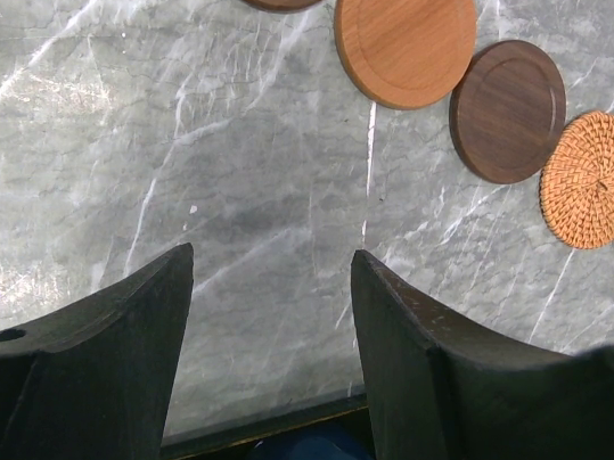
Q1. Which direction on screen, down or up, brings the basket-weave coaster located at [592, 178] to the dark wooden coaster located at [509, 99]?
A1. up

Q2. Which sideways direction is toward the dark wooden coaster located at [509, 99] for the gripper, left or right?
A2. right

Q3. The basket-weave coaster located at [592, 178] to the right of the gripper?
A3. yes

